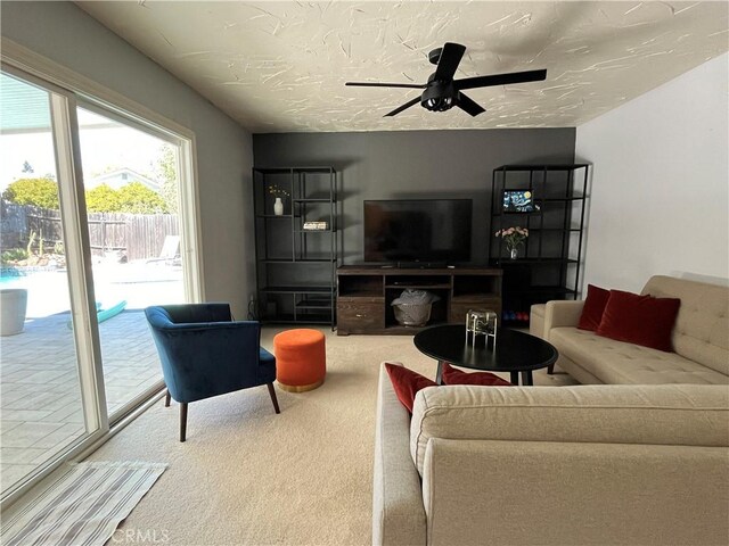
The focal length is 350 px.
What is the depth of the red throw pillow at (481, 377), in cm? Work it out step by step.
Endpoints: (442, 381), (510, 382)
Real size ≈ 28.2 cm
Apparent size = √((510 − 442)² + (382 − 381)²) = 68 px
Depth = focal length × real size / apparent size = 350 × 28.2 / 68 = 145.1 cm
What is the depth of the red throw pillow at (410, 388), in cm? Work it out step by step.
Endpoints: (384, 363), (411, 414)
Real size ≈ 20.8 cm
Apparent size = √((411 − 384)² + (414 − 363)²) = 58 px
Depth = focal length × real size / apparent size = 350 × 20.8 / 58 = 125.5 cm
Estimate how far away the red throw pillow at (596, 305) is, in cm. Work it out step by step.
Endpoints: (599, 286), (588, 331)
Real size ≈ 36.8 cm
Apparent size = √((599 − 588)² + (331 − 286)²) = 46 px
Depth = focal length × real size / apparent size = 350 × 36.8 / 46 = 280.0 cm
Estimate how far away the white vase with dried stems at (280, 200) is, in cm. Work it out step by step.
Endpoints: (274, 183), (281, 216)
Real size ≈ 41.6 cm
Apparent size = √((281 − 274)² + (216 − 183)²) = 34 px
Depth = focal length × real size / apparent size = 350 × 41.6 / 34 = 428.2 cm
